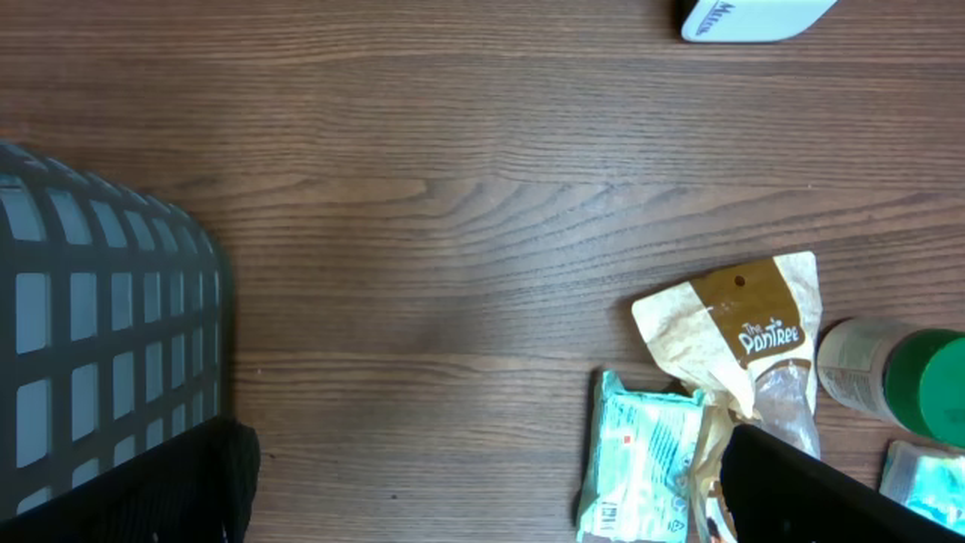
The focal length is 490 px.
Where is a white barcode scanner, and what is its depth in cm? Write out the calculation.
Pixel: (735, 24)
Endpoints: (685, 21), (816, 21)
Apparent size = 816 - 685 = 131 px
Actual size: about 8.6 cm
Distance = focal length * actual size / apparent size = 490 * 8.6 / 131 = 32.2 cm
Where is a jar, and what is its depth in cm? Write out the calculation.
Pixel: (890, 362)
Endpoints: (887, 422), (903, 323)
Apparent size = sqrt((903 - 887)^2 + (422 - 323)^2) = 100 px
Actual size: about 6.3 cm
Distance = focal length * actual size / apparent size = 490 * 6.3 / 100 = 30.9 cm
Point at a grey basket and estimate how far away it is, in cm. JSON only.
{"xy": [115, 272], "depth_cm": 19.7}
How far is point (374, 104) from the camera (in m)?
0.34
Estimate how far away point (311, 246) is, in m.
0.34
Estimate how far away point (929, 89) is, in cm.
35.6
